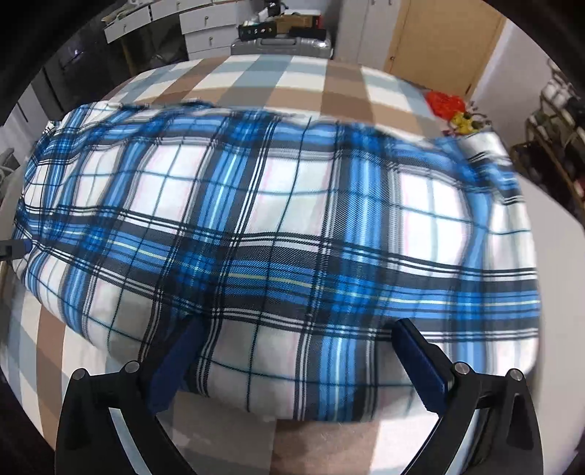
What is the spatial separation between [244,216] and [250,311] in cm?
5.3

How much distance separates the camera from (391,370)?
0.101 m

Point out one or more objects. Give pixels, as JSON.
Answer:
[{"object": "large blue-and-white plaid garment", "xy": [277, 234]}, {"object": "silver suitcase", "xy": [281, 44]}, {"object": "wooden door", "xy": [438, 44]}]

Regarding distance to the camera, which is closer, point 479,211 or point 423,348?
point 423,348

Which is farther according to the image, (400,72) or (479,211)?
(400,72)

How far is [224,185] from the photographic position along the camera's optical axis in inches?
5.07

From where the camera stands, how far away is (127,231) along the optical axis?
0.383ft

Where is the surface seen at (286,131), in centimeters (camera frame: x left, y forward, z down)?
(1.2, 14.2, -8.5)

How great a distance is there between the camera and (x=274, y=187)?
0.129 metres

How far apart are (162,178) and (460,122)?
141.2cm

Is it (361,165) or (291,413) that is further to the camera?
(361,165)

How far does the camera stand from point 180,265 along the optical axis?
0.379ft

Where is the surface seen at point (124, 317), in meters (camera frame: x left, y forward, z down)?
(0.106, 0.099, 0.038)

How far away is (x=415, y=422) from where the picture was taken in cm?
10.0

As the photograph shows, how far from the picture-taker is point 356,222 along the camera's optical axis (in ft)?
0.380

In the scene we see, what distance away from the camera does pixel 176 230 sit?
4.74 inches

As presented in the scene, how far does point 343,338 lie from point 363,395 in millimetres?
33

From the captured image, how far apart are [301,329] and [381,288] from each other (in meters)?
0.045
